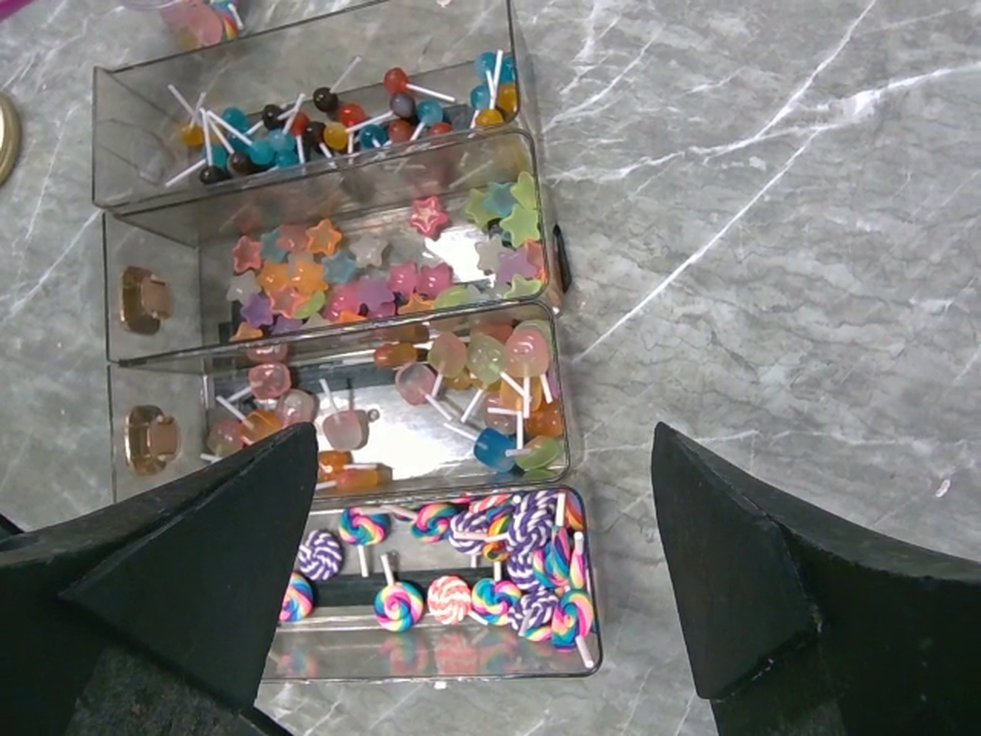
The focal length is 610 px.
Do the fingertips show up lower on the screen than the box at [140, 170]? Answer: yes
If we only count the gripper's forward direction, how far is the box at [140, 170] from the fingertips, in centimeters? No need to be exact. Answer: roughly 22 centimeters
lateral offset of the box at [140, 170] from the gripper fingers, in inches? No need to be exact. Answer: left: 8 inches
